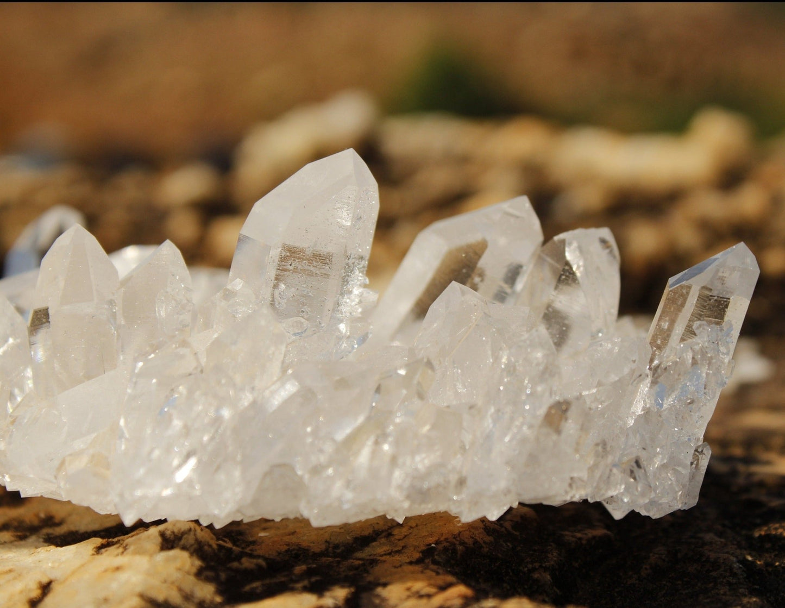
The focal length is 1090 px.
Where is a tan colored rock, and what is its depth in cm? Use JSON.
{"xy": [654, 155], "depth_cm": 28.7}
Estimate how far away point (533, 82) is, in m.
0.373
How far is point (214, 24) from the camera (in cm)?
40.0
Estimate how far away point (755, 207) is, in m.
0.265
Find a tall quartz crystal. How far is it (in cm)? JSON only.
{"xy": [312, 242], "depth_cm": 15.0}
